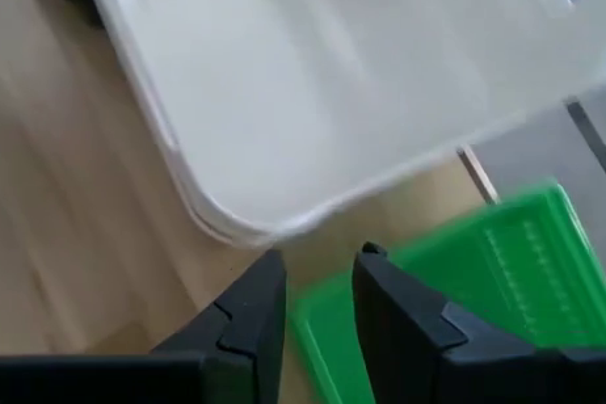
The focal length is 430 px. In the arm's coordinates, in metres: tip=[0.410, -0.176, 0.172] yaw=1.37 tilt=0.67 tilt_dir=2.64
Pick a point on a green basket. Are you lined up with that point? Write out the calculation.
Green basket: pixel (508, 261)
Spot straight below the gripper: (235, 294)
Gap right in the picture ≈ 0.149 m
Gap up in the picture ≈ 0.017 m
Picture right, in the arm's axes = (cos(yaw), sin(yaw)) = (cos(1.37), sin(1.37)) = (0.199, 0.980)
Picture up, in the arm's axes = (-sin(yaw), cos(yaw)) = (-0.980, 0.199)
Move = gap right · picture right + gap up · picture up = 0.149 · (0.199, 0.980) + 0.017 · (-0.980, 0.199) = (0.013, 0.149) m
New position = tip + move = (0.410, -0.176) + (0.013, 0.149) = (0.423, -0.027) m
Distance to move = √(0.013² + 0.149²) = 0.150 m
Lined up (within 0.02 m)? 0.150 ≥ 0.02, so no
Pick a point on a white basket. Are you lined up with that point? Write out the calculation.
White basket: pixel (324, 66)
Spot straight below the gripper: (235, 294)
Gap right in the picture ≈ 0.045 m
Gap up in the picture ≈ 0.140 m
Picture right, in the arm's axes = (cos(yaw), sin(yaw)) = (cos(1.37), sin(1.37)) = (0.199, 0.980)
Picture up, in the arm's axes = (-sin(yaw), cos(yaw)) = (-0.980, 0.199)
Move = gap right · picture right + gap up · picture up = 0.045 · (0.199, 0.980) + 0.140 · (-0.980, 0.199) = (-0.128, 0.072) m
New position = tip + move = (0.410, -0.176) + (-0.128, 0.072) = (0.282, -0.104) m
Distance to move = √((-0.128)² + 0.072²) = 0.147 m
Lined up (within 0.02 m)? 0.147 ≥ 0.02, so no
